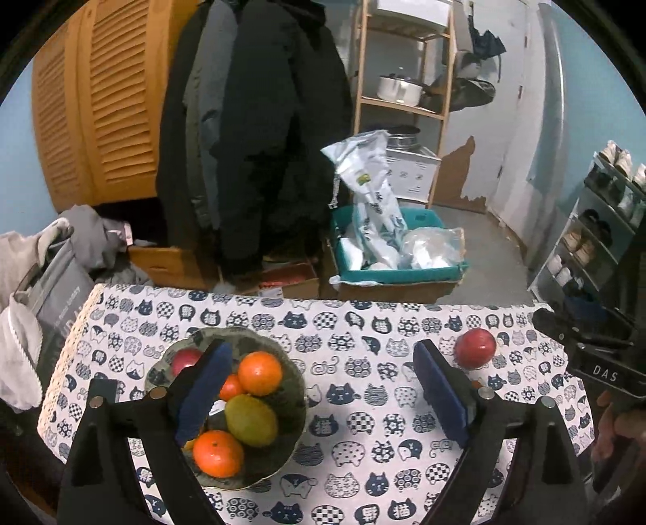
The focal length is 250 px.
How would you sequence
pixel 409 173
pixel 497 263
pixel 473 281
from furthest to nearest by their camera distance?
pixel 497 263, pixel 473 281, pixel 409 173

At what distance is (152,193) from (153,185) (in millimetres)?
31

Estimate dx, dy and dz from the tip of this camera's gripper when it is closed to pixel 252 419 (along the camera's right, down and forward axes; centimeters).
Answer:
(-8.2, 14.1, 12.0)

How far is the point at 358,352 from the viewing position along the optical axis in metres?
0.360

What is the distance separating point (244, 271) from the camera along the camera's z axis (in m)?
0.858

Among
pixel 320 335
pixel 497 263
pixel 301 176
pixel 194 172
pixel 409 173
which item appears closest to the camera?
pixel 320 335

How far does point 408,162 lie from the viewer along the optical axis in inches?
26.92

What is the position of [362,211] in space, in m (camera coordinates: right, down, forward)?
(0.098, -0.145, 0.568)

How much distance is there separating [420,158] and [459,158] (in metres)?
1.071

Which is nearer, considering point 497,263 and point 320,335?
point 320,335

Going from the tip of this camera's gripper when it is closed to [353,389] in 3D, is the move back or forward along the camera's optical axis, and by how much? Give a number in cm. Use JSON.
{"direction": "forward", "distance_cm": 18.9}

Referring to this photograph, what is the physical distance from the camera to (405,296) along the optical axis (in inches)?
24.35

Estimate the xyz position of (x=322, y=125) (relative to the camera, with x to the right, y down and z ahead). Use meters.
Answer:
(0.003, -0.344, 0.508)

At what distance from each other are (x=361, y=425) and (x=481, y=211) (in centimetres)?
198.6

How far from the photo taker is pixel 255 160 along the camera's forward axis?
0.462 meters

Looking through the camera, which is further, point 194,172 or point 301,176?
point 301,176

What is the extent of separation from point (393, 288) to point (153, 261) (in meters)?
0.832

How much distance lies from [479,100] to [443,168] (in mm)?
956

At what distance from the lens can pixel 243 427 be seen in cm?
24.3

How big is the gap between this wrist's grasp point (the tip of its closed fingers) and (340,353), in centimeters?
24.5

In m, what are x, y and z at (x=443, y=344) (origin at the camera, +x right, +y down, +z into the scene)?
(0.222, 0.130, 0.397)

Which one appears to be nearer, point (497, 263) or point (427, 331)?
point (427, 331)

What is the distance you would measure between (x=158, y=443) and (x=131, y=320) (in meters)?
0.464

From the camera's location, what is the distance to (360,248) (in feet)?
2.112

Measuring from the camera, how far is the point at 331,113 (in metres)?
0.517

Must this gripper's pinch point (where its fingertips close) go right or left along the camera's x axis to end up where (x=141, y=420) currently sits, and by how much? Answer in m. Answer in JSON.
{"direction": "left", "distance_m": 0.058}

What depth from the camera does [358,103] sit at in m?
0.599
